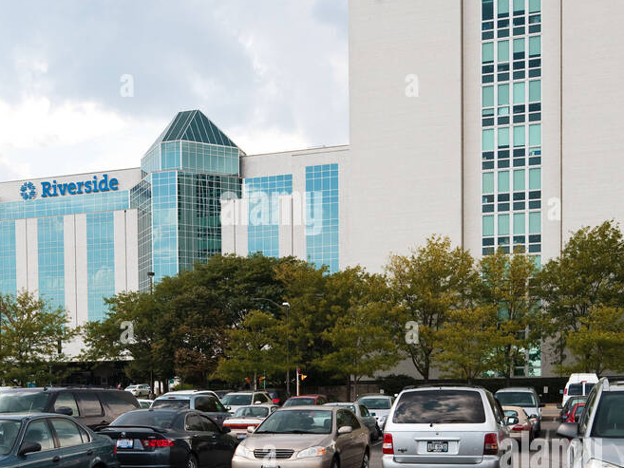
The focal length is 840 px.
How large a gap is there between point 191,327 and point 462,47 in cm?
2979

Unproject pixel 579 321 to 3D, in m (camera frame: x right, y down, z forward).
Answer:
(17.28, 5.68, 55.30)

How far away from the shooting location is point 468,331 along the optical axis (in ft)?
160

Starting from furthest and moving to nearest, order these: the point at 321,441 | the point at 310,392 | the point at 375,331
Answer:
1. the point at 310,392
2. the point at 375,331
3. the point at 321,441

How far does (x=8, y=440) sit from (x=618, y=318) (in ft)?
155

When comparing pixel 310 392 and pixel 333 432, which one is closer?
pixel 333 432

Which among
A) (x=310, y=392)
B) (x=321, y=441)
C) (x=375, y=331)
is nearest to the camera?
(x=321, y=441)

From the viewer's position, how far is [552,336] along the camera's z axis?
55.8 metres

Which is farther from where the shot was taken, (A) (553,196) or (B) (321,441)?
(A) (553,196)

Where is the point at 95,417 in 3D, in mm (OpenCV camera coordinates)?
(-4689, 3972, 17932)

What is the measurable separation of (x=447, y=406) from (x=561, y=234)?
52.0m

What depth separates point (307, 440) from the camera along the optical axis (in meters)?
14.3

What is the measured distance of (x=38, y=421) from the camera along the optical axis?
1205 cm

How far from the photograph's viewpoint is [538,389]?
198ft

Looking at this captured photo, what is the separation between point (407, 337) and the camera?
52810 mm

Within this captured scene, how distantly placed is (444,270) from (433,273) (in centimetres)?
73

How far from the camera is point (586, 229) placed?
60.8 meters

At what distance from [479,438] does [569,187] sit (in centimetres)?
5271

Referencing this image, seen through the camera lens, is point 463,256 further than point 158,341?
No

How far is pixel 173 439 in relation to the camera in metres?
14.9

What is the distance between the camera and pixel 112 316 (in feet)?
241

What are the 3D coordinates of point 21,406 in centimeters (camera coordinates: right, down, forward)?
(-589, 350, 1671)

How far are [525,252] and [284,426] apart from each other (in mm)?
49735
